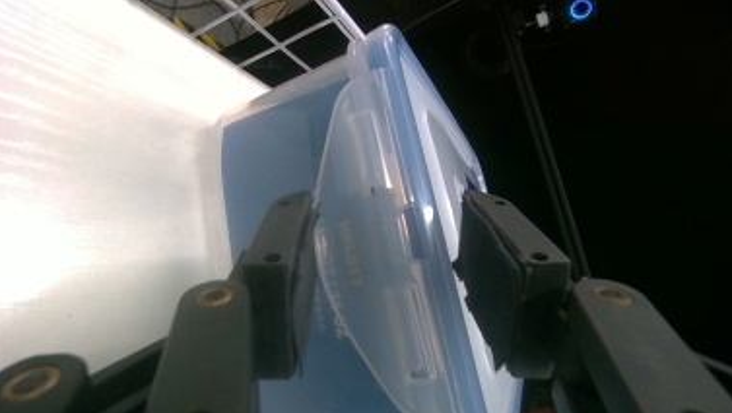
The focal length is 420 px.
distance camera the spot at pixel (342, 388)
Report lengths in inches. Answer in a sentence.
The spot at pixel (342, 388) sits 3.9 in from the camera.
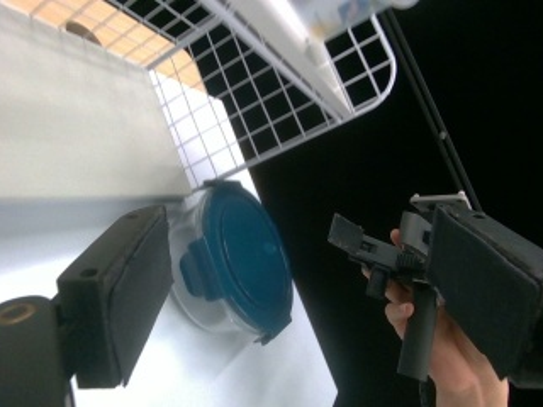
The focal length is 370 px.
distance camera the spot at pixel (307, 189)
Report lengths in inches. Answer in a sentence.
The spot at pixel (307, 189) sits 49.0 in from the camera.
